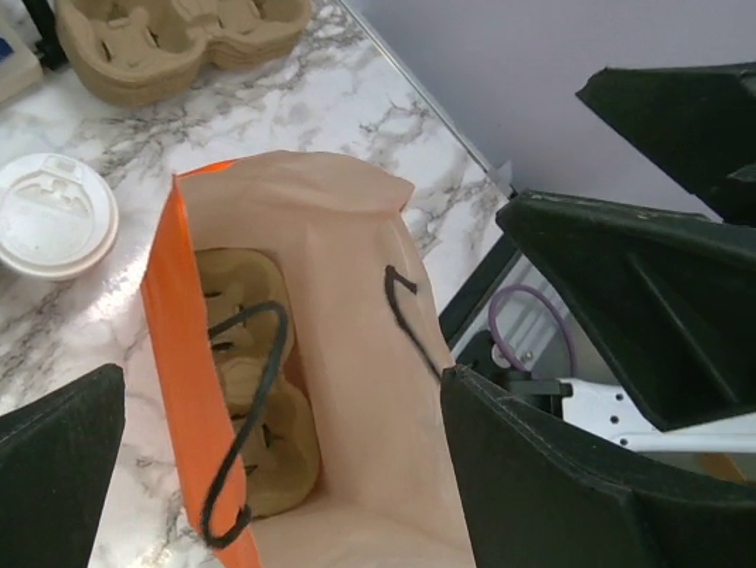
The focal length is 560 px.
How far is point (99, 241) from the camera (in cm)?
38.2
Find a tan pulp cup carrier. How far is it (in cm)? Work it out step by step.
Location: (140, 23)
Opposite edges: (58, 33), (300, 33)
Span in the image = 300 - 58 = 242 px
True span ≈ 20.1 cm
Distance from the camera = focal length · true span / span in the image = 560 · 20.1 / 242 = 46.5 cm
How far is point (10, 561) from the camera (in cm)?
9.1
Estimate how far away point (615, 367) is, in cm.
16.7
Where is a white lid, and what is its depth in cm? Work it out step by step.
Location: (46, 207)
Opposite edges: (13, 162), (84, 269)
Span in the image = √((84 - 13)² + (269 - 162)²) = 128 px
True span ≈ 8.3 cm
Distance from the camera = focal length · true span / span in the image = 560 · 8.3 / 128 = 36.3 cm
